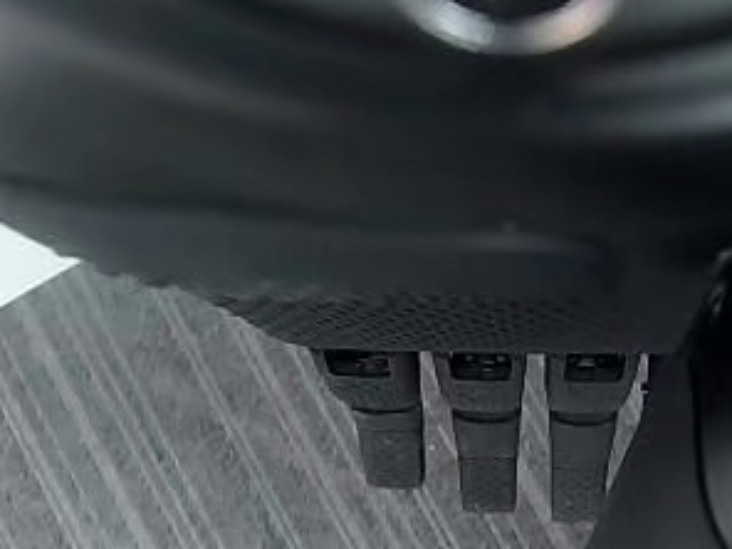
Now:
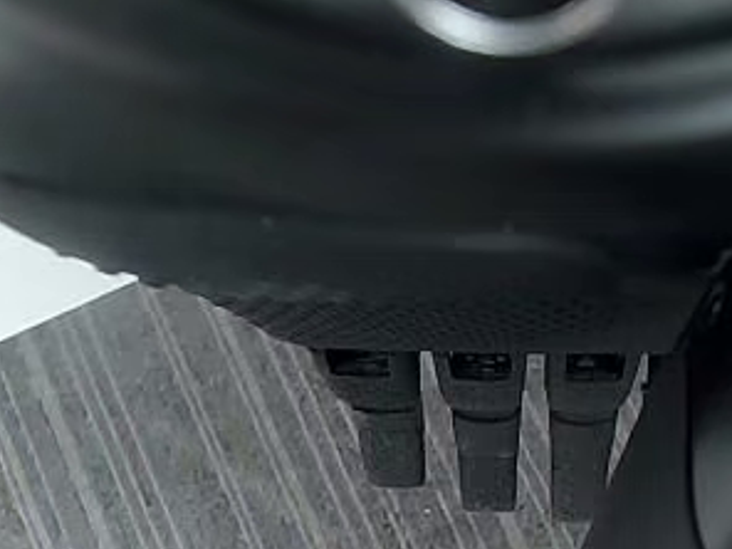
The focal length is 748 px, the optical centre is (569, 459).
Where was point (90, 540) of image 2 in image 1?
[106, 499]
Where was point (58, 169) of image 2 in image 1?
on the gripper
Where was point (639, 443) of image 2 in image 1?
on the gripper
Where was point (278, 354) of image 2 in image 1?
hidden
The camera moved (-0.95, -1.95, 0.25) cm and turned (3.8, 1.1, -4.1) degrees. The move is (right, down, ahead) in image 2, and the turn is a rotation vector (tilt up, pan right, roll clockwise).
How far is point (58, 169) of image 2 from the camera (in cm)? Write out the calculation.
Match in image 1: it moves with the camera, so can't triangulate
Estimated depth ≈ 5.2 cm
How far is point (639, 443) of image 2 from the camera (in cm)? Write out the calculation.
Match in image 1: it moves with the camera, so can't triangulate
Estimated depth ≈ 7.0 cm
